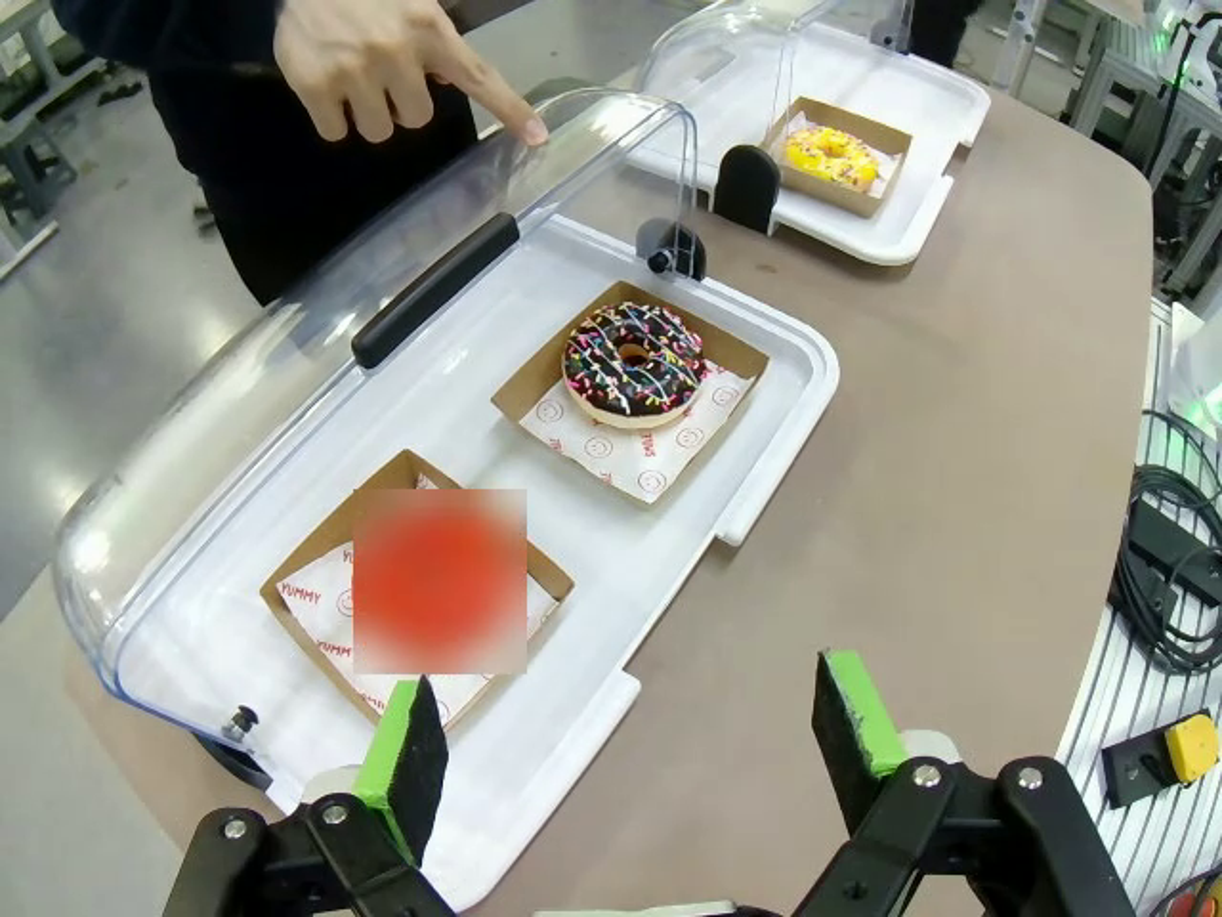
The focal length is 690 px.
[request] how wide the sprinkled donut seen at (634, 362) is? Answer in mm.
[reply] Looks like 90 mm.
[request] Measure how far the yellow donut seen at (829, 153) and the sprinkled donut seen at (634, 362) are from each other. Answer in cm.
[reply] It's about 32.8 cm.
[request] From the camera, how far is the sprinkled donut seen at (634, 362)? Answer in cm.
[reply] The sprinkled donut seen at (634, 362) sits about 46.1 cm away.
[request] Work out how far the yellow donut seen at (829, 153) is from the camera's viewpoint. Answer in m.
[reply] 0.593 m from the camera.
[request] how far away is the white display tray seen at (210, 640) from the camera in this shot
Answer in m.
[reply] Maybe 0.379 m.
